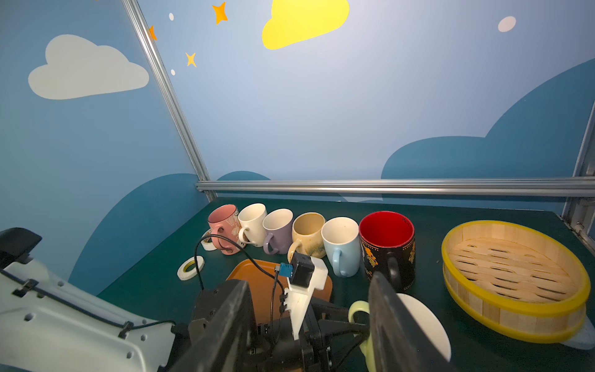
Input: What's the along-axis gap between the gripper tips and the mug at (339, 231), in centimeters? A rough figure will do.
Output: 32 cm more.
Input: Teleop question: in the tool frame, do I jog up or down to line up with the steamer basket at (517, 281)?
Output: Shift down.
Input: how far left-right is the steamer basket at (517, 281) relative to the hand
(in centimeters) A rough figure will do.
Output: Best guess: 34 cm to the right.
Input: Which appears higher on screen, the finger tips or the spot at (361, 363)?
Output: The finger tips are higher in the frame.
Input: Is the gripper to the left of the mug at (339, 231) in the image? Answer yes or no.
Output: yes
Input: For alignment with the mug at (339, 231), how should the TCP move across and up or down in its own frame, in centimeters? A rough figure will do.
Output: Shift 10 cm to the right and 25 cm down.
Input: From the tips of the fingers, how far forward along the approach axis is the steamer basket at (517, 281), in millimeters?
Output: Something like 162 mm.
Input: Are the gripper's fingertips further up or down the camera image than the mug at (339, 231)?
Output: The gripper's fingertips are further down in the camera image.
